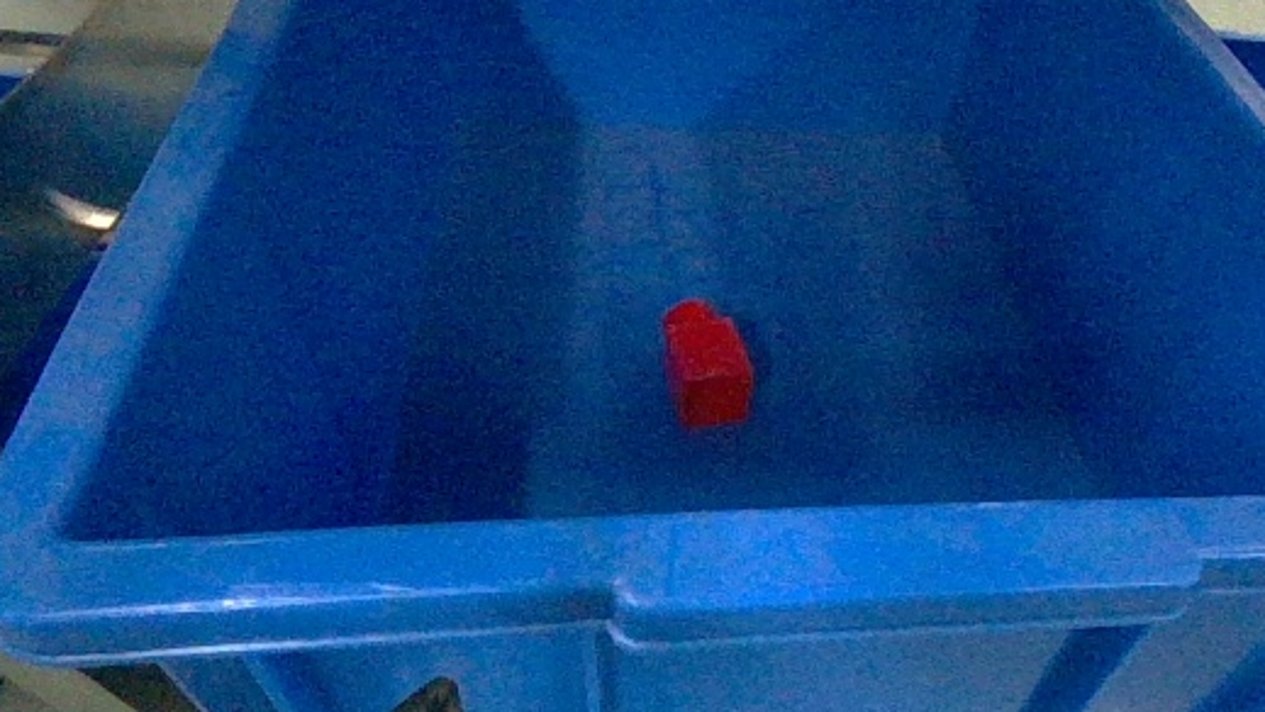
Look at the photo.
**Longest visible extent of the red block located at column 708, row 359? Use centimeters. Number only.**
5.7

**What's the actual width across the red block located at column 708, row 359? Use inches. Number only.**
1.5

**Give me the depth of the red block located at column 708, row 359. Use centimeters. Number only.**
42.9

